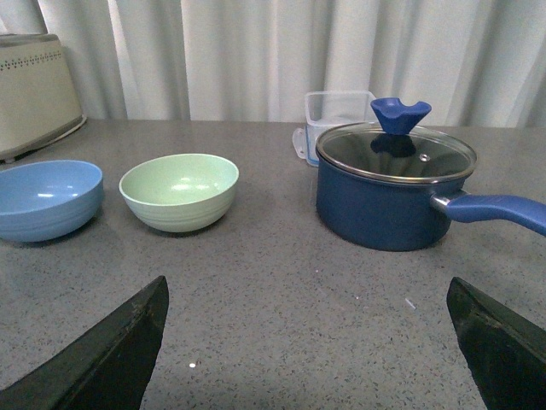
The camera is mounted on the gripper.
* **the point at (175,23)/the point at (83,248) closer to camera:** the point at (83,248)
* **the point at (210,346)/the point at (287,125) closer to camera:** the point at (210,346)
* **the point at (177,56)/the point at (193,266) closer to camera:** the point at (193,266)
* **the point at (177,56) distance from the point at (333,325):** 685 mm
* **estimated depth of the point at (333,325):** 278 mm
